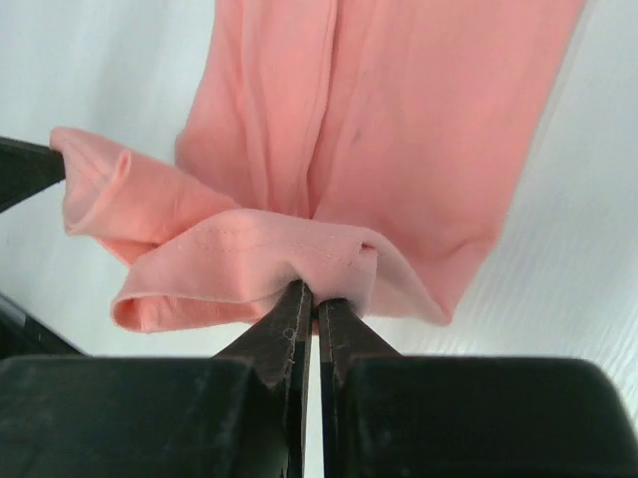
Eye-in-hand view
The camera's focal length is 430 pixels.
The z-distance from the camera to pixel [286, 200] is 0.27 m.
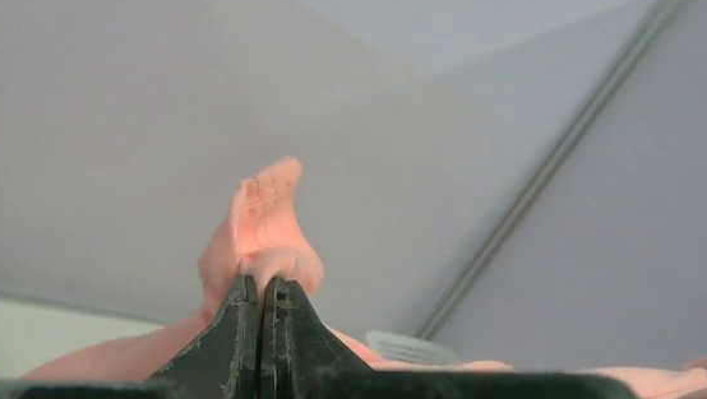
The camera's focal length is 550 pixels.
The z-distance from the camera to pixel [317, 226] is 1.01 m.
